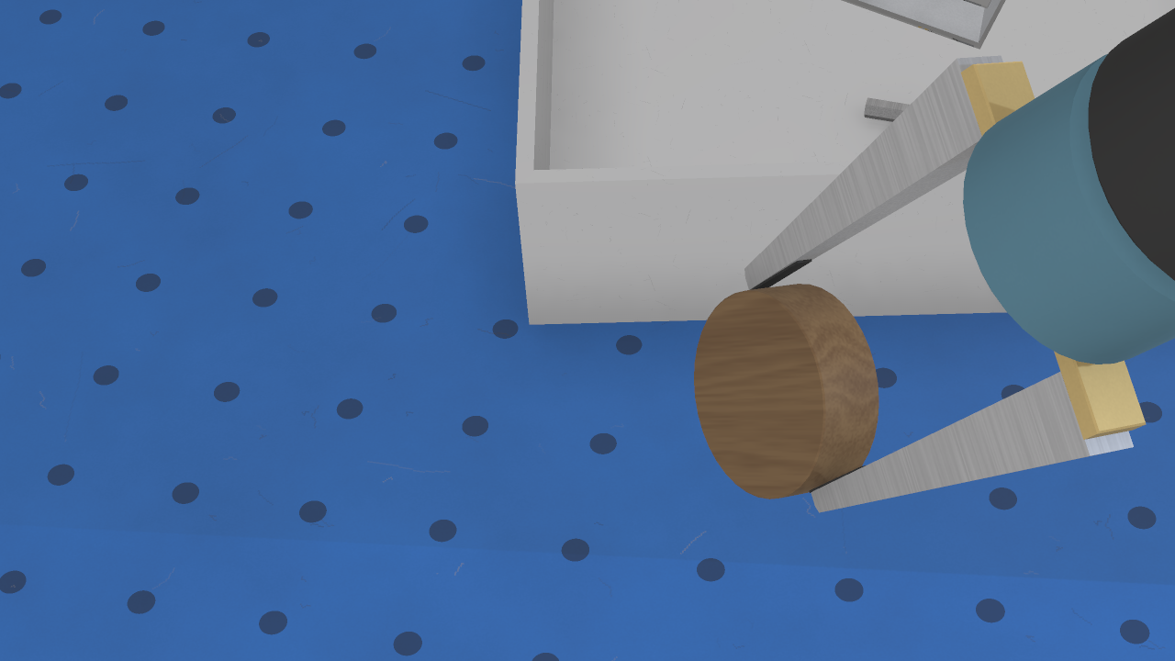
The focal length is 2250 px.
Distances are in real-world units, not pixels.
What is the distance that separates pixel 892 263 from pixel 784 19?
0.17 meters

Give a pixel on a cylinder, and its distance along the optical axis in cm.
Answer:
(785, 389), 65.0 cm

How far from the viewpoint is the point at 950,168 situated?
23.49 inches

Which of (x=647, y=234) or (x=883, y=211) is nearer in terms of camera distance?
(x=883, y=211)

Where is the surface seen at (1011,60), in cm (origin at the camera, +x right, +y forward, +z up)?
(17.4, 92.3, 11.1)

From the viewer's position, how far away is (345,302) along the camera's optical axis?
856 millimetres

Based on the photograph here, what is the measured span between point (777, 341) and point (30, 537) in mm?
295

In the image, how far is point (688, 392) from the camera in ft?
2.69

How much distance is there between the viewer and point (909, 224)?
80.2cm

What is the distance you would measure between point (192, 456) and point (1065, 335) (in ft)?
1.23

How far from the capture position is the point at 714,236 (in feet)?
2.65

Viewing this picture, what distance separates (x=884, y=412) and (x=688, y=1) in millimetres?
234

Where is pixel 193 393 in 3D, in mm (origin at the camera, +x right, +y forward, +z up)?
(-145, 830, -23)

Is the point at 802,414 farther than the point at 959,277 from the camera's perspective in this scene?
No

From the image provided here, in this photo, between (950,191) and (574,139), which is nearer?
(950,191)

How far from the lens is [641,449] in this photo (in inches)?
31.60

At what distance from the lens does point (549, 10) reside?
92.3 centimetres

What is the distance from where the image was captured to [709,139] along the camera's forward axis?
901 millimetres
